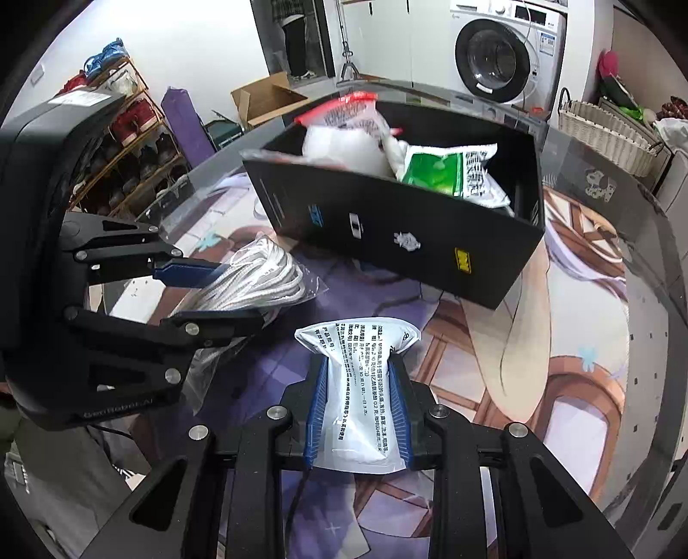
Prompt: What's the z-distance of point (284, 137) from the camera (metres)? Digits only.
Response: 0.163

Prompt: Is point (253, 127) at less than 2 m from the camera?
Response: yes

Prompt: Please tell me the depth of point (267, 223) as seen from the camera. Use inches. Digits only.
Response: 8.4

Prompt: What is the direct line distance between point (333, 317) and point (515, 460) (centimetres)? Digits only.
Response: 12.7

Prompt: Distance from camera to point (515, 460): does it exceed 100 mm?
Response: no

